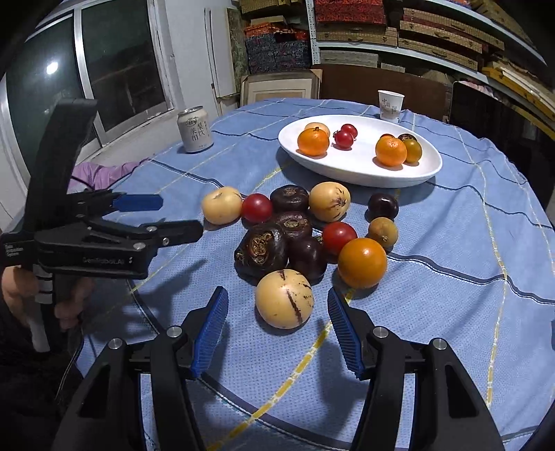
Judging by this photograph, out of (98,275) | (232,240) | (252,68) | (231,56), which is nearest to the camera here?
(98,275)

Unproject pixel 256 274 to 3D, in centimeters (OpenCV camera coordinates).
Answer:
(-1.7, 2.9, 15.9)

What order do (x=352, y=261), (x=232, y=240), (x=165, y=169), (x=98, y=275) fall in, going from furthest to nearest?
(x=165, y=169), (x=232, y=240), (x=352, y=261), (x=98, y=275)

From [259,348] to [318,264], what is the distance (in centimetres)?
7.3

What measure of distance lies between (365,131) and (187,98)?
136.2 cm

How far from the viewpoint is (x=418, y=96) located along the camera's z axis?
0.88 m

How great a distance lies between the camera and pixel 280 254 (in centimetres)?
15.5

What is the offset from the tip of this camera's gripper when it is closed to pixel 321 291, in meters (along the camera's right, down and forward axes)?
(0.031, 0.006, 0.030)

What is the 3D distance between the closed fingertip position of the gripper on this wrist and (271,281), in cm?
1.1

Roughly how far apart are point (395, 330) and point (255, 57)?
194.2 cm

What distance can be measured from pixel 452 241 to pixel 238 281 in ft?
0.72

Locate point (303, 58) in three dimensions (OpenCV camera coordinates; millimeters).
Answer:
(177, -1293, 1143)

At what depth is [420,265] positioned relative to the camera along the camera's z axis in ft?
0.53

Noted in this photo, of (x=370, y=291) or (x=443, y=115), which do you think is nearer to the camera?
(x=370, y=291)

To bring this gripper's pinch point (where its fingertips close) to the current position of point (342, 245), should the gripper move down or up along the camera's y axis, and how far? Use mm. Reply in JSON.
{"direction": "up", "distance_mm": 29}

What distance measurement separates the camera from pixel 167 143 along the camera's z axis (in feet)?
3.92

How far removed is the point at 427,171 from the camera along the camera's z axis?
23.5cm

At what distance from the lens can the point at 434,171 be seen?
20.5cm

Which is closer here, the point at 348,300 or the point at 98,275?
the point at 98,275

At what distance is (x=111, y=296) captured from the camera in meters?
0.16

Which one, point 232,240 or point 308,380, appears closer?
point 308,380

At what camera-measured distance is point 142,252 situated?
96 millimetres

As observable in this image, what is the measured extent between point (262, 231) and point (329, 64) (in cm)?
148.6

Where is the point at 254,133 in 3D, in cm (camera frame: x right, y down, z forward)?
(-5.4, -22.4, 42.4)

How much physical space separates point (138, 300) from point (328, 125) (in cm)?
40.8

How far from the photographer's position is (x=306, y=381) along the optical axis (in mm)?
112

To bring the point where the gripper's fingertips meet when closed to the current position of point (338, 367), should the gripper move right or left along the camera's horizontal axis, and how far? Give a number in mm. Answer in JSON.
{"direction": "right", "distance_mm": 37}
